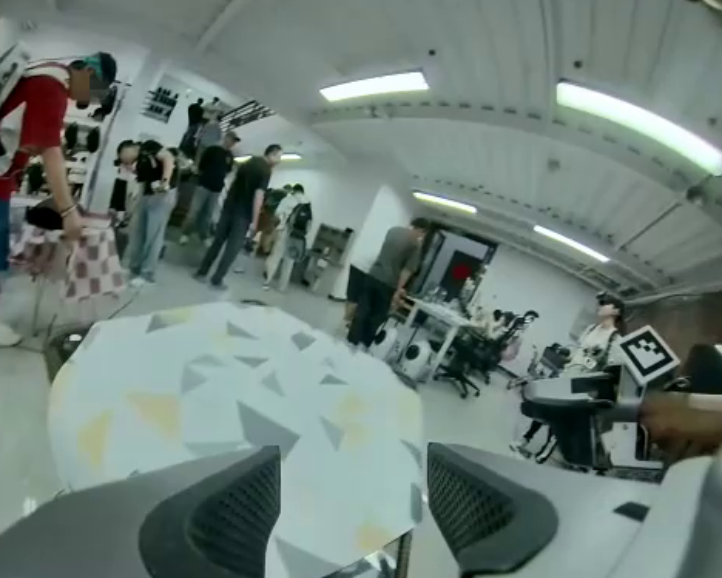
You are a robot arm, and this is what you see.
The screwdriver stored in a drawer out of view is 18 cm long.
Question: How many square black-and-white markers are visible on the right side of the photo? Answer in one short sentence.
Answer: There is one square black-and-white marker.

Question: i need the depth for the surface at (179, 256)
A rough figure will do. Spell it out.
Answer: Two hundred seventy-nine centimetres.

Question: Of the tablecloth located at (242, 395) and the surface at (394, 484), which sits deeper in the scene?
Answer: The tablecloth located at (242, 395).

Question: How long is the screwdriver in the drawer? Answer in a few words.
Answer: 18 cm long

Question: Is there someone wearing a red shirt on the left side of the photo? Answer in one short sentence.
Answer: Yes, a person in a red shirt is on the left.

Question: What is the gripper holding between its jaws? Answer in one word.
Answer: Nothing

Question: The surface at (448, 184) further away than the surface at (401, 492)? Reply YES or NO.
Answer: YES.

